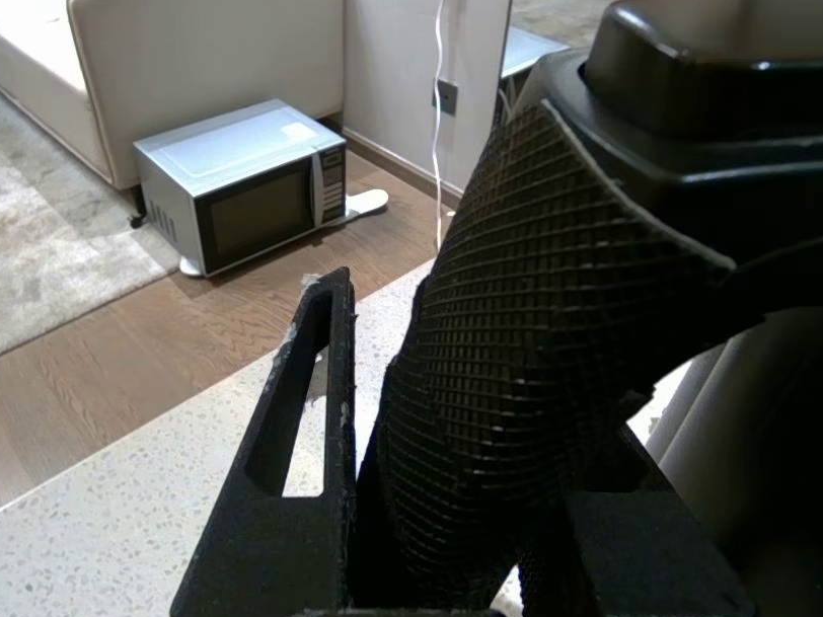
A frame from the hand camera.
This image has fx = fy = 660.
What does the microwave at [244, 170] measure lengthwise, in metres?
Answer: 0.558 metres.
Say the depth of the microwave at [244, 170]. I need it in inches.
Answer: 63.3 inches.
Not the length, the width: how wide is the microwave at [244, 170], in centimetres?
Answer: 39.3 centimetres.
